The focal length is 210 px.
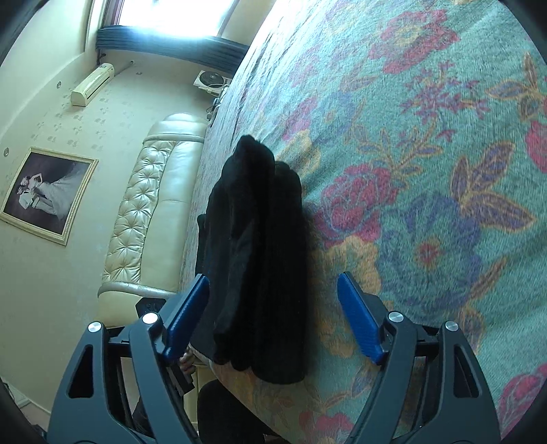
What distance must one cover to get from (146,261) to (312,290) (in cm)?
132.4

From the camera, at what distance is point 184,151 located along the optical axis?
154.4cm

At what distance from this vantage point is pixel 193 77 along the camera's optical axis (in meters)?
2.313

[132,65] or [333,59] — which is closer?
[333,59]

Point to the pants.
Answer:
(260, 246)

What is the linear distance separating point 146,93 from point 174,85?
0.403 meters

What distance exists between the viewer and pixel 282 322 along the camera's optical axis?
130 mm

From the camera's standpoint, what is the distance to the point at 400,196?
0.327ft

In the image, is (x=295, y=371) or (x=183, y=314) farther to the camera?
(x=295, y=371)

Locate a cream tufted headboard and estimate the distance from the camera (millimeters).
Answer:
(144, 212), 1288 millimeters

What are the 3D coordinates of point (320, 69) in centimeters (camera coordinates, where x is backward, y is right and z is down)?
(-19.8, 5.6, -17.8)

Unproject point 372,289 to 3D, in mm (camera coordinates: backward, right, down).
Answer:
(-104, 54, 38)

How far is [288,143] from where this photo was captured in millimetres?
233

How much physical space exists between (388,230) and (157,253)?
136.9 centimetres

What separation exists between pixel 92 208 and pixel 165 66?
237.1cm

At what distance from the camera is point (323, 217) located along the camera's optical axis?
15.7 centimetres

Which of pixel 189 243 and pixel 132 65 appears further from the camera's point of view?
pixel 132 65

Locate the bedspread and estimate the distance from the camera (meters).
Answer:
(427, 171), 0.086 meters

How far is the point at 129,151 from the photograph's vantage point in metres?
1.629

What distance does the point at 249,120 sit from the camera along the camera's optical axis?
440 mm
